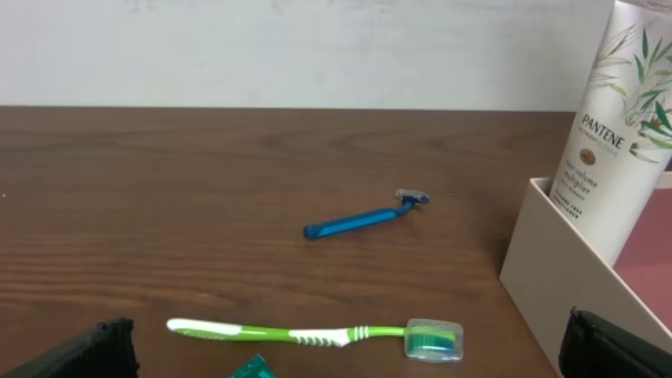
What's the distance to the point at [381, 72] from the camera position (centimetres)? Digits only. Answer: 58.7
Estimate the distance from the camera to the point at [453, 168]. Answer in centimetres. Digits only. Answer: 48.7
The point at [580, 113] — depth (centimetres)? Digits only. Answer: 25.0
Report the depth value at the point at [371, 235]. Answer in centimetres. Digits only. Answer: 38.8
